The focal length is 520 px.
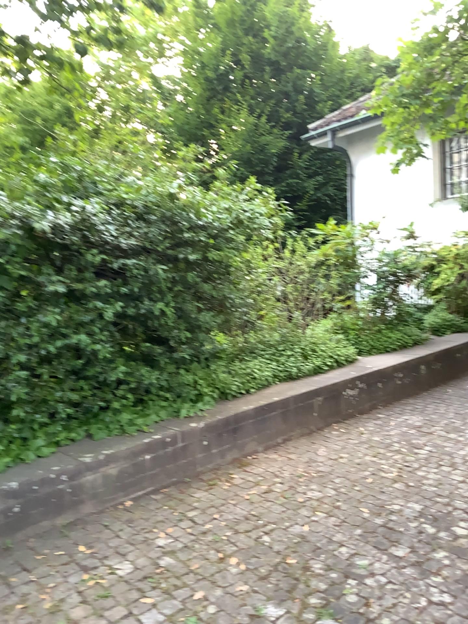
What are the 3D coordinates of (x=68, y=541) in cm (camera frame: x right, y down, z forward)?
(-92, 127, 286)

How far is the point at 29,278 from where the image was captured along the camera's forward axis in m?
3.32

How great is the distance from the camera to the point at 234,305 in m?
4.32

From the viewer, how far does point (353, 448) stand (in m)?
4.21

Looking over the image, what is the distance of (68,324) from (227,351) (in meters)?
1.45

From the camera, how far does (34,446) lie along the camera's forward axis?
3277mm

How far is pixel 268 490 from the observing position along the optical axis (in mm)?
3473

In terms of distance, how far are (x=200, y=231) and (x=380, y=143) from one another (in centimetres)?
190

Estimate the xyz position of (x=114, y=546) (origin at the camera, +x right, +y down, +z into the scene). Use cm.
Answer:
(-65, 127, 280)

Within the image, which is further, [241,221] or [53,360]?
[241,221]

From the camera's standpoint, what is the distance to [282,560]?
2.63 m

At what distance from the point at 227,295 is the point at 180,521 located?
1792 mm

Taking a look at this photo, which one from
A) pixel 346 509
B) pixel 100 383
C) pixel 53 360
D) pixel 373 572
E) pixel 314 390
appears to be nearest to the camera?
pixel 373 572

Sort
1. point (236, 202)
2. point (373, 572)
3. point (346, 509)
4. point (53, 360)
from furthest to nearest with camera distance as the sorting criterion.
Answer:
point (236, 202), point (53, 360), point (346, 509), point (373, 572)

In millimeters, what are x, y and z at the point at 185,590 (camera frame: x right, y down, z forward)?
(-231, 1297, 2410)

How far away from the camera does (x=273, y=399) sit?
4.36m

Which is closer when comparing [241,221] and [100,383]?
[100,383]

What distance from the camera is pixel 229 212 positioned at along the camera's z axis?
3.91 metres

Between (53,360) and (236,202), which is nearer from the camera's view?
(53,360)

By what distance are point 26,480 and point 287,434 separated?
223 centimetres

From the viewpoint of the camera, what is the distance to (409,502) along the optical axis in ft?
10.6

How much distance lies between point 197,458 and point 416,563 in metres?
1.69

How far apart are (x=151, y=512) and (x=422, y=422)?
9.00ft
